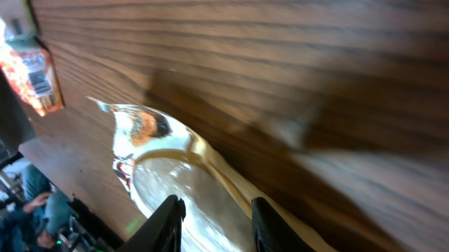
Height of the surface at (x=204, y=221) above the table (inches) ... 1.4
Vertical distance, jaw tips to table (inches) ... 1.4
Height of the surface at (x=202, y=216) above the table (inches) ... 1.4
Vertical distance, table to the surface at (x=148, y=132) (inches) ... 0.9
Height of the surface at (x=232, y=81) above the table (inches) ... 0.0
